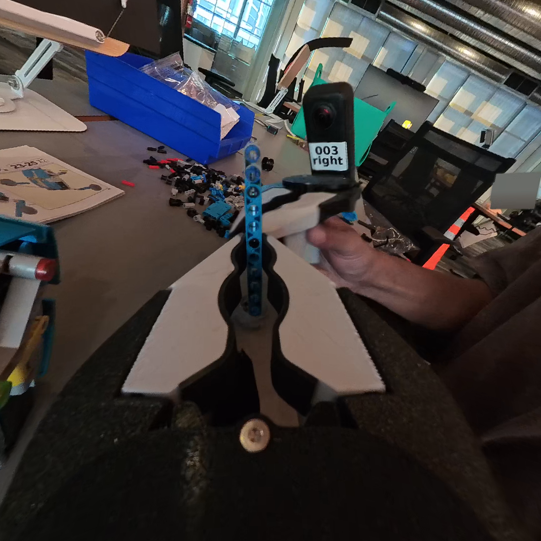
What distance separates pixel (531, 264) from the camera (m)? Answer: 0.32
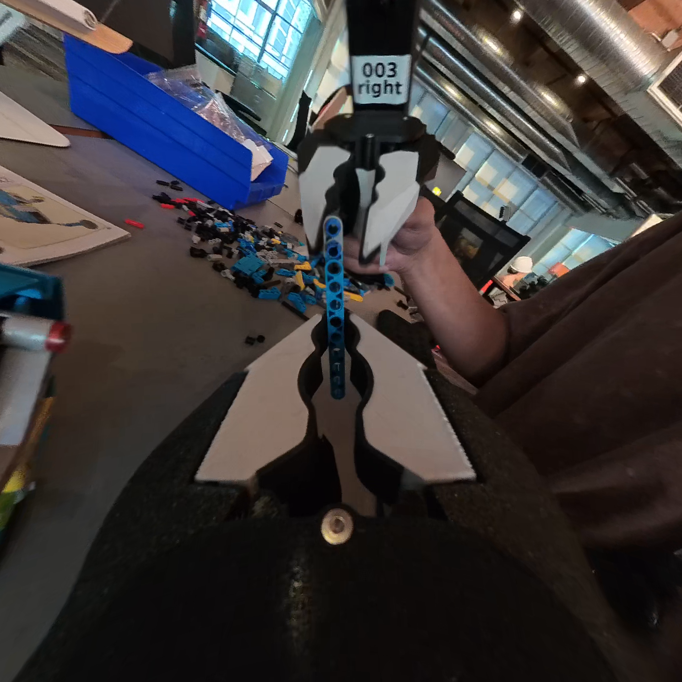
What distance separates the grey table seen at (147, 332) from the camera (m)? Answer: 0.22
